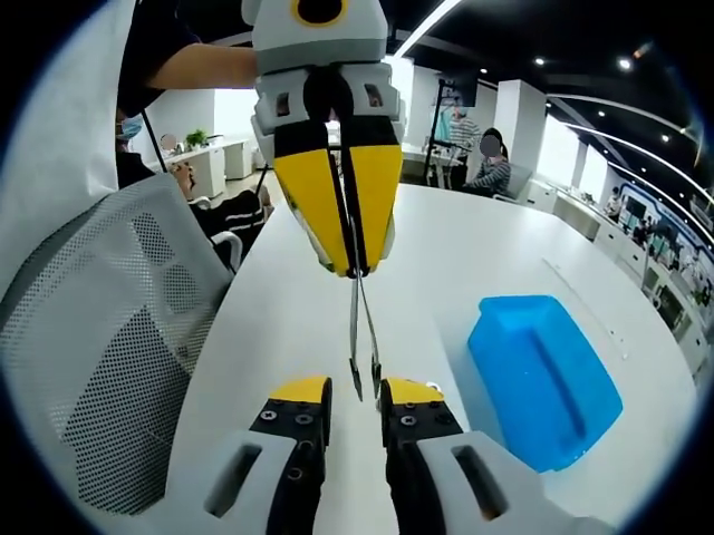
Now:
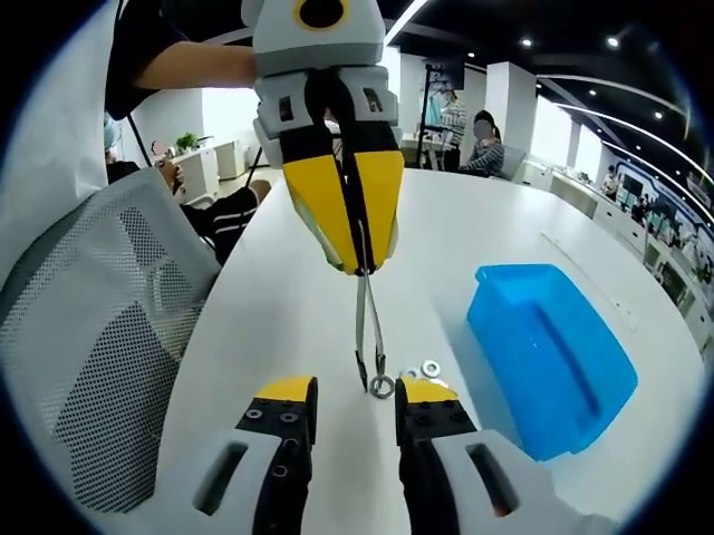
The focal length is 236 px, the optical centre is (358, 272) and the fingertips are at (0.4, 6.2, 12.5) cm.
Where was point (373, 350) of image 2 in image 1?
[369, 360]
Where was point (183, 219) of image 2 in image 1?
[195, 223]
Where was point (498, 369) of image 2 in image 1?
[494, 394]
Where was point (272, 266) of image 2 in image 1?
[283, 280]
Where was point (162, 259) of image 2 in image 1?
[170, 260]
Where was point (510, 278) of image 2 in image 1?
[509, 308]
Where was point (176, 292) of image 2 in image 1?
[185, 294]
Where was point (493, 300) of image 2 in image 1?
[493, 329]
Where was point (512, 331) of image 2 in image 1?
[509, 357]
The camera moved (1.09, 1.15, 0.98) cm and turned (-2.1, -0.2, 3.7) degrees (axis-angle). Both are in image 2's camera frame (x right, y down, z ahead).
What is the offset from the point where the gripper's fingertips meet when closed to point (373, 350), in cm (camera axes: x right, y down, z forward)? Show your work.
Same point in image 1: (369, 360)
Lens distortion: too large to triangulate
Depth by eye ≈ 17.6 cm
Right of the camera ≈ 1.2 cm
Down from the camera ≈ 6.1 cm
From the fingertips = (right, down, depth) - fingertips = (1.2, 6.1, 17.6) - (0.4, 6.2, 12.5) = (0.8, -0.1, 5.1) cm
Between the fingers? no
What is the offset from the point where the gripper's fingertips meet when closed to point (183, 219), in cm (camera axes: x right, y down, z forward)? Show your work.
Same point in image 1: (195, 223)
Lens distortion: too large to triangulate
Depth by eye ≈ 21.1 cm
Right of the camera ≈ -20.1 cm
Down from the camera ≈ -6.1 cm
From the fingertips = (right, down, depth) - fingertips = (-20.1, -6.1, 21.1) - (0.4, 6.2, 12.5) = (-20.5, -12.3, 8.6) cm
Between the fingers? no
